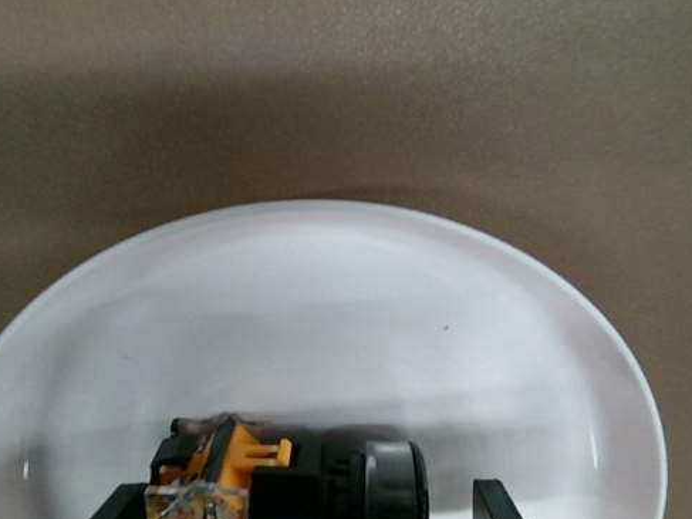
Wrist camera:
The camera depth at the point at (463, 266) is 0.131 metres.
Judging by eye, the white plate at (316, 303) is 0.136 metres from the camera.
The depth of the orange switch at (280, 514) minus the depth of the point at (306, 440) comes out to -0.027 metres.
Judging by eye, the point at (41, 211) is 0.128 metres from the camera.
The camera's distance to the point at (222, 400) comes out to 0.145 metres.
